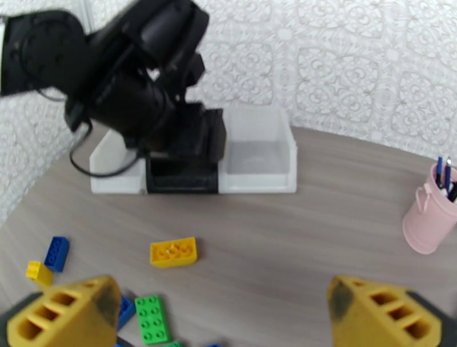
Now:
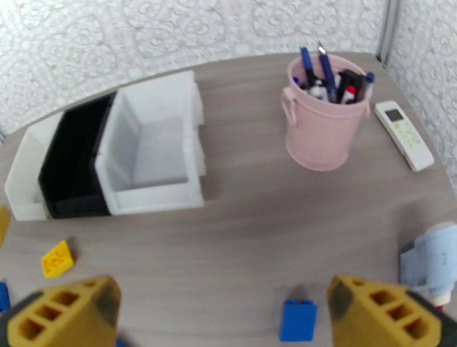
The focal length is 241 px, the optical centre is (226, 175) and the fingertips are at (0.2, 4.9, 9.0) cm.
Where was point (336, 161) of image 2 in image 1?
[431, 248]
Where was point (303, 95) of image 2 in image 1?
[438, 192]
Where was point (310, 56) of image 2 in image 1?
[442, 164]
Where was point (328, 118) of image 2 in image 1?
[447, 215]
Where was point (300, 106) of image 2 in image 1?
[431, 200]
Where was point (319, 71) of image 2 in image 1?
[443, 178]
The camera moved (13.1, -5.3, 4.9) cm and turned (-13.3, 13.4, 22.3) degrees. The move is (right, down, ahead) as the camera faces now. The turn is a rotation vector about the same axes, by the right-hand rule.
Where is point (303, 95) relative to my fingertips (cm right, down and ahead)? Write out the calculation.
In image 1: (438, 192)
Lens distortion: too large to triangulate
Depth ≈ 20.8 cm
Right of the camera ≈ 7.2 cm
Down from the camera ≈ -7.5 cm
Offset = (right, down, depth) − fingertips = (7.2, -7.5, 20.8) − (0.2, 4.9, 9.0) = (7.0, -12.4, 11.8) cm
Would closing now pinch that exact spot? no
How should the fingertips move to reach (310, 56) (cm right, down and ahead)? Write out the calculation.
In image 1: (442, 164)
Lens distortion: too large to triangulate
Depth ≈ 23.9 cm
Right of the camera ≈ 9.8 cm
Down from the camera ≈ -13.8 cm
Offset = (right, down, depth) − fingertips = (9.8, -13.8, 23.9) − (0.2, 4.9, 9.0) = (9.6, -18.7, 14.9) cm
Would closing now pinch that exact spot? no
